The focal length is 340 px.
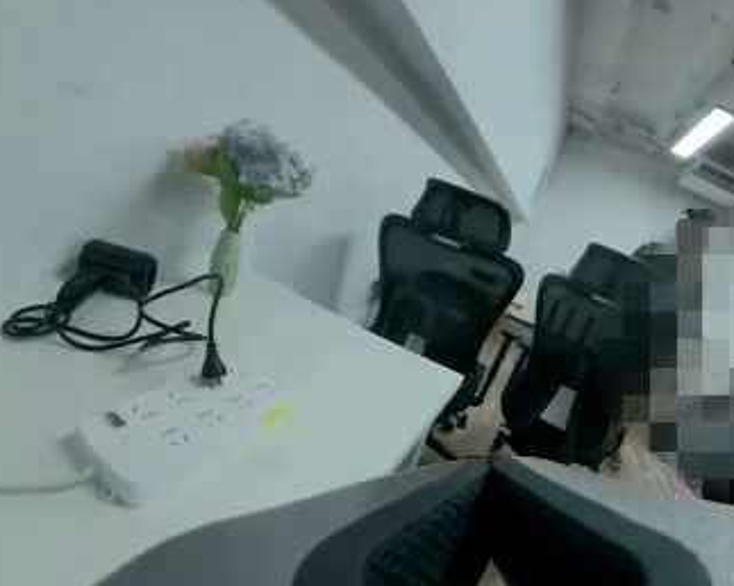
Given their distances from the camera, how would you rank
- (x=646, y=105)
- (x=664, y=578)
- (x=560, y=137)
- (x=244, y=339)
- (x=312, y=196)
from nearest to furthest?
(x=664, y=578) < (x=244, y=339) < (x=312, y=196) < (x=646, y=105) < (x=560, y=137)

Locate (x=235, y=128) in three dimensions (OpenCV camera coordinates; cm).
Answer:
(-23.7, -27.2, 57.5)

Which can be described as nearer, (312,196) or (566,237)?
(312,196)

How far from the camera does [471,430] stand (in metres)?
1.82

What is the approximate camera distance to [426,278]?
1203 mm

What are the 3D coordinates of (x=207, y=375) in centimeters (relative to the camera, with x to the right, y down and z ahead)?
(-17.6, 8.9, 38.6)

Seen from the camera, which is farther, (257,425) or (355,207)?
(355,207)

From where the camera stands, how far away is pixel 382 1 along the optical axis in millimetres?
724

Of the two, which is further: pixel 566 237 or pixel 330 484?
pixel 566 237

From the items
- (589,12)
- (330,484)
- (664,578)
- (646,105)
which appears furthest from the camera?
(646,105)

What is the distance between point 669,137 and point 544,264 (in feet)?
8.96

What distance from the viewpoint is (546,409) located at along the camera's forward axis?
114.5 cm

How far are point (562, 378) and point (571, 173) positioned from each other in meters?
4.49

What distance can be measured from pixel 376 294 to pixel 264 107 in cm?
103.9

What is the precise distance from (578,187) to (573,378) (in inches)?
172.32

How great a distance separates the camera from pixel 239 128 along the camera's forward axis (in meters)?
0.58

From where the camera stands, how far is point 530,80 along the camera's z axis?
1955 mm

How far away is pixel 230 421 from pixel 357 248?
1.08 m

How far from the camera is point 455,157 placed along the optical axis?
6.109 ft

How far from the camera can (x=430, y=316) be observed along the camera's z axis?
1258mm

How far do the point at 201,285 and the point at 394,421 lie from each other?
503 millimetres

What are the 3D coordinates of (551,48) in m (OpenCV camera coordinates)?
(1.303, -1.972, 2.068)

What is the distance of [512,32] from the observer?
1.37 metres
